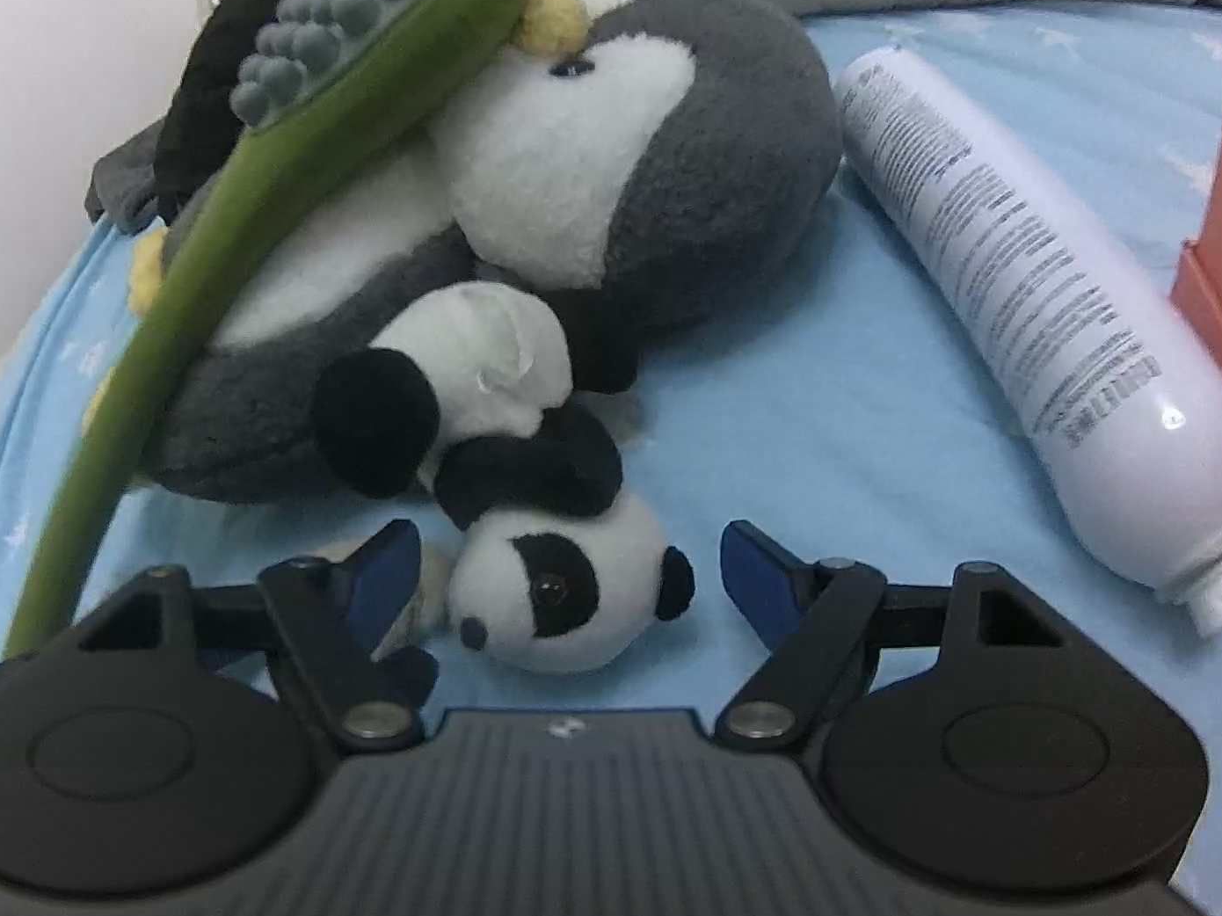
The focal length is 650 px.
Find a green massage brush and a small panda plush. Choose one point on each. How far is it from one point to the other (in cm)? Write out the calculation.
Green massage brush: pixel (416, 0), depth ≈ 16.6 cm
Small panda plush: pixel (454, 401), depth ≈ 15.2 cm
Offset in the image plane ≈ 11.8 cm
Depth offset = 16.6 - 15.2 = 1.4 cm
Total distance = √(offset in the image plane² + depth offset²) = √(11.8² + 1.4²) = 11.9 cm
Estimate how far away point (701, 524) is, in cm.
18.8
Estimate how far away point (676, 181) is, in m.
0.183
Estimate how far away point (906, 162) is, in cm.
19.7
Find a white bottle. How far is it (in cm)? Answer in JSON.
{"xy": [1109, 432], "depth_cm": 11.7}
